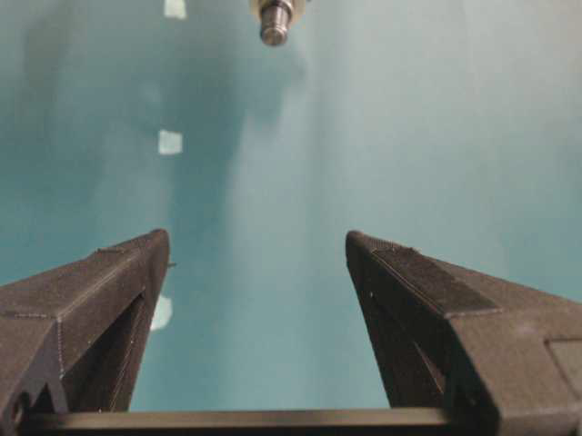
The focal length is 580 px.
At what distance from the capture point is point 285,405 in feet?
0.913

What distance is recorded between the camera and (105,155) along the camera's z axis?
29.4cm

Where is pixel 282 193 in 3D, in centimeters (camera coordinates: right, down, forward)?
(0.1, -1.1, 30.3)

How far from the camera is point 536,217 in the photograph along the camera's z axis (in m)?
0.338

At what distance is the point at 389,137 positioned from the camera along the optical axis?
326mm

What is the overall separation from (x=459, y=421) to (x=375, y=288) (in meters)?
0.052

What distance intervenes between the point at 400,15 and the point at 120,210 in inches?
8.06

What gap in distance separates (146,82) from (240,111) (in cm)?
5.2

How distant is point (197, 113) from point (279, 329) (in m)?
0.121

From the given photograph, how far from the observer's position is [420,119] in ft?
1.097

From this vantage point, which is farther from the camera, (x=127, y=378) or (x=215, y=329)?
(x=215, y=329)

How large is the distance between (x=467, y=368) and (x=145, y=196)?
0.239m

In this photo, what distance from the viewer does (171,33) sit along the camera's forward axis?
0.312 metres

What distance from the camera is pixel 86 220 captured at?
28.3cm

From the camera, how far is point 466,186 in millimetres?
330

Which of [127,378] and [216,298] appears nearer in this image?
[127,378]

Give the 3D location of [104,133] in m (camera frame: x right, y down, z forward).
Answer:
(-0.091, -0.042, 0.297)

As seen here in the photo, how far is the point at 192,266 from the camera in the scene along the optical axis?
0.939 ft

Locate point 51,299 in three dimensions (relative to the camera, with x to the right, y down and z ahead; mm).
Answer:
(-35, 13, 88)

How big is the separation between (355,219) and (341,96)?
0.239 feet

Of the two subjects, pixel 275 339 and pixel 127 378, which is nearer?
pixel 127 378
